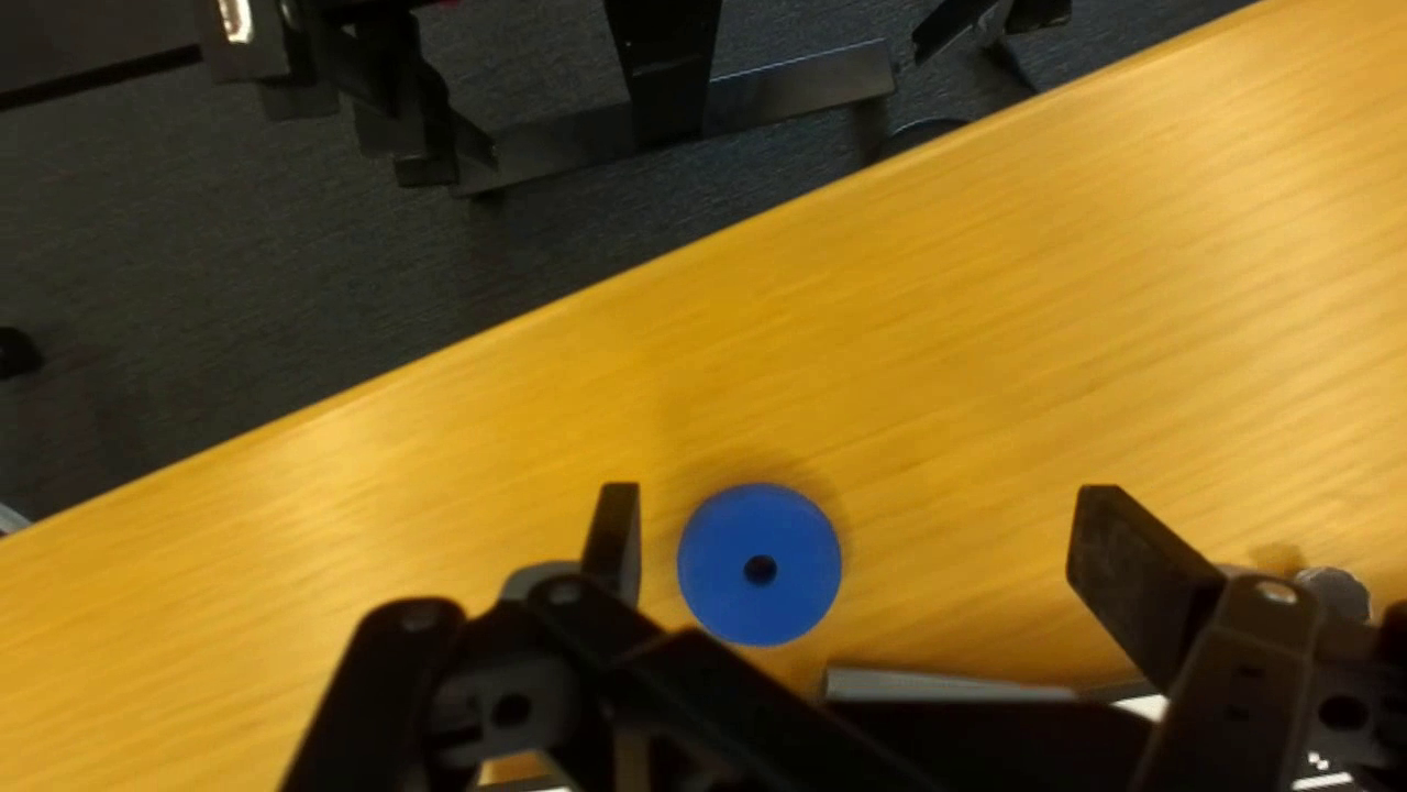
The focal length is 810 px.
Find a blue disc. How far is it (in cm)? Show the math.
Location: (720, 563)
Endpoints: (677, 565), (842, 565)
Size in pixels = 842 - 677 = 165 px
Physical size ~ 3.6 cm
Distance from the camera = focal length * physical size / size in pixels = 810 * 3.6 / 165 = 17.7 cm
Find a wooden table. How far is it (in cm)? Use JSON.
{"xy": [933, 329], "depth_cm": 18.5}
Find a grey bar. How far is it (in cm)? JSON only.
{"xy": [802, 86], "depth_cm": 108.0}
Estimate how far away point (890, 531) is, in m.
0.192
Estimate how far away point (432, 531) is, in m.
0.187
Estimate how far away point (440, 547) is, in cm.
18.8
